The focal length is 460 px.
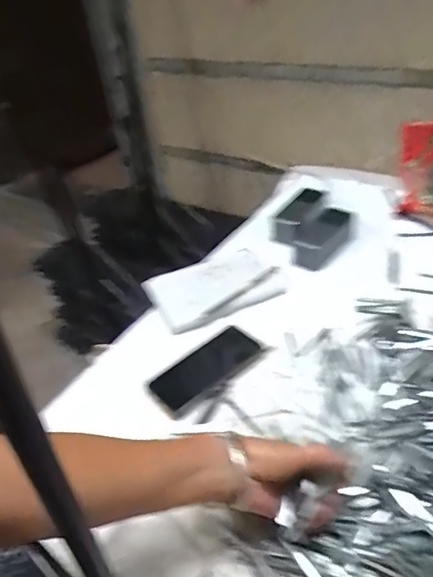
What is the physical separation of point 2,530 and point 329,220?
2.234 ft

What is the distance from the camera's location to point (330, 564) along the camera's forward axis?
42.8 cm

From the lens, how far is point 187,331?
2.257 feet

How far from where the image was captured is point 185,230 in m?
1.310

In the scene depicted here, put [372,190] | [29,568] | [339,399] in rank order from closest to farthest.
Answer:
[29,568], [339,399], [372,190]

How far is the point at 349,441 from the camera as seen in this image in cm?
53.4

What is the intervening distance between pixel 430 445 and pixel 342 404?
10.5 cm

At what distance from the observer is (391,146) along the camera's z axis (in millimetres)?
1014

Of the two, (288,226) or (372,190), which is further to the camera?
(372,190)

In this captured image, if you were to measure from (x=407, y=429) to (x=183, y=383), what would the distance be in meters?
0.277

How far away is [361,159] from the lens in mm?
1058

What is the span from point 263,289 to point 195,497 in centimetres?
39.9

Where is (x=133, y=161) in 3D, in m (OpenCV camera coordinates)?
(-0.238, -0.363, 1.326)

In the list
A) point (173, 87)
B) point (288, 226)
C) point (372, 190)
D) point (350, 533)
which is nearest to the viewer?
point (350, 533)

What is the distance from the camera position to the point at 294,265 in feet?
2.590

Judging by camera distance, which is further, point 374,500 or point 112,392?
point 112,392

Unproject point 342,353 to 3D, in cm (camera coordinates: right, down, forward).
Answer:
(17.2, 9.0, 63.7)

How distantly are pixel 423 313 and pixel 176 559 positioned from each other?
0.473 metres

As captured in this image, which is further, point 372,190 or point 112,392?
point 372,190

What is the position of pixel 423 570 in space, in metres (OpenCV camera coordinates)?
(0.184, 0.251, 0.413)

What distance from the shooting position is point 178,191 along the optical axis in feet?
4.993

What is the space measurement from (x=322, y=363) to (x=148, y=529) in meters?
0.301

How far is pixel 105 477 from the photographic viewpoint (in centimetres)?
35.6
